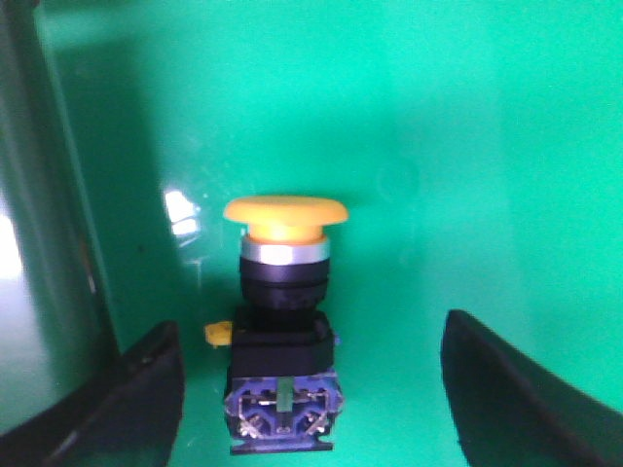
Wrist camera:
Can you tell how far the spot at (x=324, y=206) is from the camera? about 13.7 cm
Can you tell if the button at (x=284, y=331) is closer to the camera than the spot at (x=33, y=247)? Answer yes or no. no
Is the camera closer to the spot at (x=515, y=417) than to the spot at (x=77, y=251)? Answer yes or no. yes
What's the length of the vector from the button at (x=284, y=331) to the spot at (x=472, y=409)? about 5.3 cm
